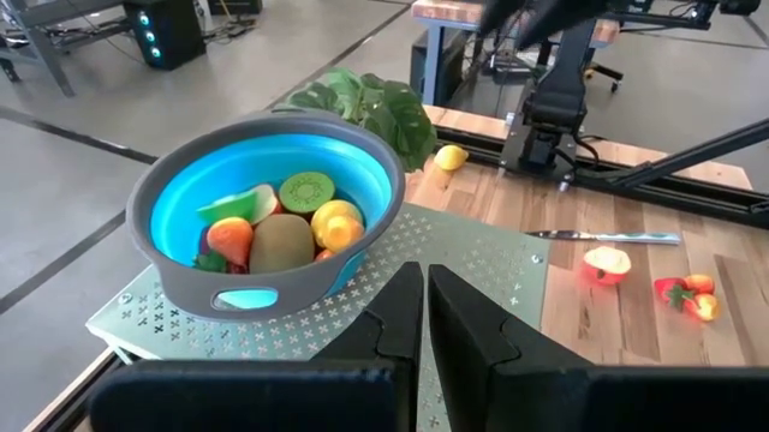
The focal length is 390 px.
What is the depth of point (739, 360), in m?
0.435
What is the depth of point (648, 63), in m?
3.288
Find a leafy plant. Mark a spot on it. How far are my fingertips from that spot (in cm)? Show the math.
Where the fingertips would meet: pixel (422, 287), depth ≈ 11.0 cm
Leafy plant: pixel (377, 103), depth ≈ 42.7 cm
Forward = object depth - fingertip depth = 42.7 - 11.0 = 31.7 cm
Right of the fingertips ≈ -2.0 cm
Down from the fingertips ≈ -14.6 cm
Distance = √(forward² + right² + down²) = √(31.7² + (-2.0)² + (-14.6)²) = 35.0 cm
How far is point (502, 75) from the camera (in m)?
2.610
